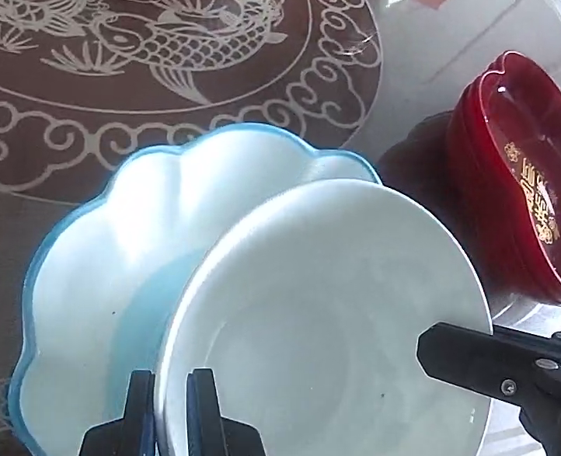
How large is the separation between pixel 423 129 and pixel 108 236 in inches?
8.84

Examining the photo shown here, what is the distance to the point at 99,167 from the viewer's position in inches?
7.81

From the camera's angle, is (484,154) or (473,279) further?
(484,154)

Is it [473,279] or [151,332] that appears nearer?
[473,279]

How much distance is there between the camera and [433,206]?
0.28 meters

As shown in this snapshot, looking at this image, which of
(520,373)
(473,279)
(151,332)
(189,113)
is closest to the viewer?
(520,373)

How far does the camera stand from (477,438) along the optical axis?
0.455 ft

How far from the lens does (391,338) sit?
0.528ft

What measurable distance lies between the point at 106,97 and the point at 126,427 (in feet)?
0.56

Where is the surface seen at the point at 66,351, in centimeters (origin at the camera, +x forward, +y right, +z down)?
(13.3, -6.5, 3.8)

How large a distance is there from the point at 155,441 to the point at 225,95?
18.7 centimetres

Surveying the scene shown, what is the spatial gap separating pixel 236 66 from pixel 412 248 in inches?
5.98

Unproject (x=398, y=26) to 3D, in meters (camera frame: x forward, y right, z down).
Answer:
(0.337, 0.096, -0.152)

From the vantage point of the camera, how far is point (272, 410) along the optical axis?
0.498ft

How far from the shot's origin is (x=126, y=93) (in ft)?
0.71

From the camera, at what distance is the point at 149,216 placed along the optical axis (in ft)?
0.55

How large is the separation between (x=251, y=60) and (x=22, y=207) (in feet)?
0.49

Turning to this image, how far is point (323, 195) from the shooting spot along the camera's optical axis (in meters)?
0.14

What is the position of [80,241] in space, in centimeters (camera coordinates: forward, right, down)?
(13.7, -6.1, 0.4)

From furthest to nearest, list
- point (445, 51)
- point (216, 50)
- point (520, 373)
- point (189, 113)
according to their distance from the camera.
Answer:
point (445, 51), point (216, 50), point (189, 113), point (520, 373)

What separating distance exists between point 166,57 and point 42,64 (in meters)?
0.07

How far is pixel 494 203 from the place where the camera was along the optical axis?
25.1 centimetres

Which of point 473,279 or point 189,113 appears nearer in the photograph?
point 473,279
